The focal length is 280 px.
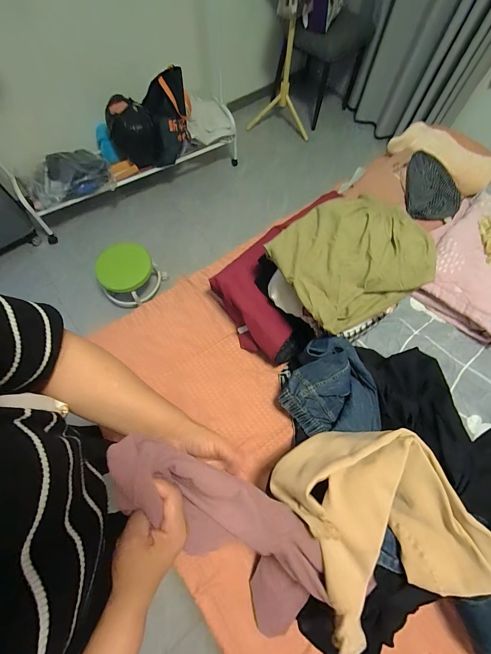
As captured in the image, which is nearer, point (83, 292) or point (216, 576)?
point (216, 576)

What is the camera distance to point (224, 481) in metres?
0.356

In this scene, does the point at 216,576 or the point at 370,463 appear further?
the point at 216,576

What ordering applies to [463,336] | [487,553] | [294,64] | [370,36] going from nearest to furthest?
[487,553], [463,336], [370,36], [294,64]

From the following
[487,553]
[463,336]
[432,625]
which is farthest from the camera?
[463,336]

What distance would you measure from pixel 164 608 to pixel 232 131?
7.295 ft

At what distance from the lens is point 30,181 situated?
1.594 meters

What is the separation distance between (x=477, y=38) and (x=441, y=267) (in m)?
1.373

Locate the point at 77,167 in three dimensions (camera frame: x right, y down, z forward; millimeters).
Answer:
(-930, -879, 1545)

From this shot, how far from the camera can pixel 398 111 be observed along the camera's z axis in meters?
1.755

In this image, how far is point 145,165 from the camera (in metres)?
1.682

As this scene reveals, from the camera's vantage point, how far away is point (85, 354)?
0.359m

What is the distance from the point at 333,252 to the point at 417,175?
1.760ft

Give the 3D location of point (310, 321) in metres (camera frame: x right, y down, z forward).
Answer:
(0.167, -0.014, 0.718)

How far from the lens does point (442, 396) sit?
692 mm

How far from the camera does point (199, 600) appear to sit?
61.1cm

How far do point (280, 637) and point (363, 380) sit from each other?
557mm

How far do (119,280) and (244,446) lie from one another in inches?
38.68

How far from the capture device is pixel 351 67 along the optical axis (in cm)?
179.3

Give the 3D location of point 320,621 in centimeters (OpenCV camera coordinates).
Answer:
(15.4, 60.0, 57.0)

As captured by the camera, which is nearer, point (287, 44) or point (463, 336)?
point (463, 336)

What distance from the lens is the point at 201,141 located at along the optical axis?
1620mm

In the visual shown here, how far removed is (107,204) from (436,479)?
2043 millimetres
